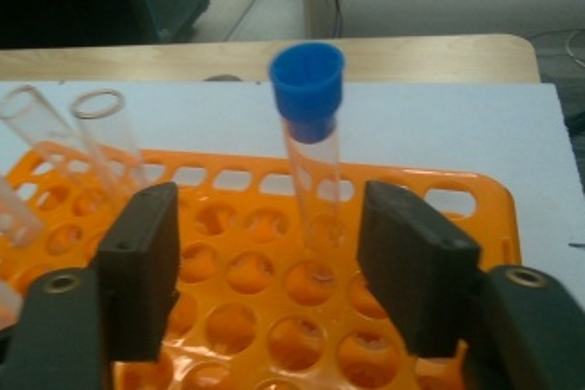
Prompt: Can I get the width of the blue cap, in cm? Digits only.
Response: 1.4

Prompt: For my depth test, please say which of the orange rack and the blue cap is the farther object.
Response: orange rack

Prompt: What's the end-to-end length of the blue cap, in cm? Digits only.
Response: 2.2

